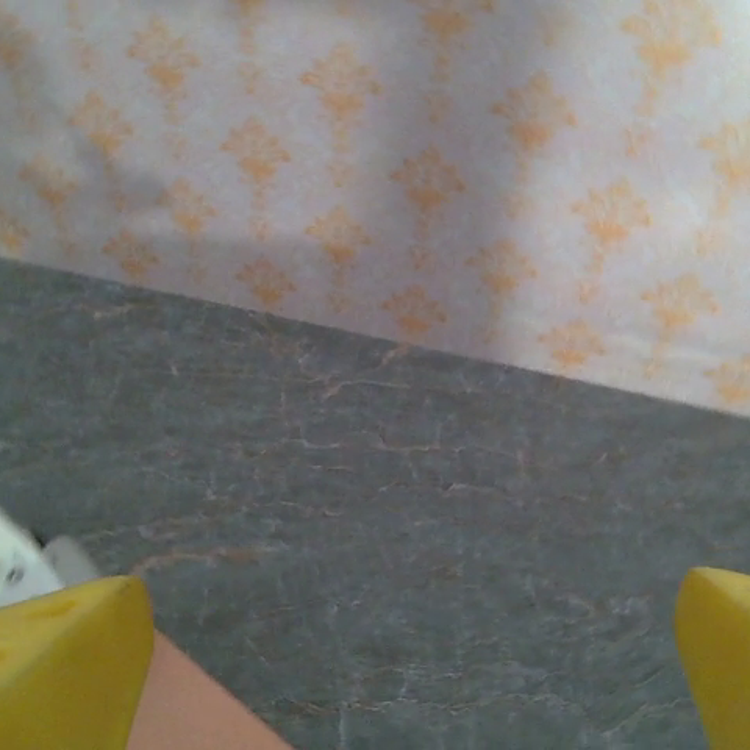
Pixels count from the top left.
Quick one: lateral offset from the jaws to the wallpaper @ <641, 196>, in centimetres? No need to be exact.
right 17
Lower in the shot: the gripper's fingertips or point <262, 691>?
point <262, 691>
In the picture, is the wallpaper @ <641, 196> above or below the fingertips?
above
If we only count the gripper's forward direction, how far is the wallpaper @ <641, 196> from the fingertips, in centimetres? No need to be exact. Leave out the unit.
39
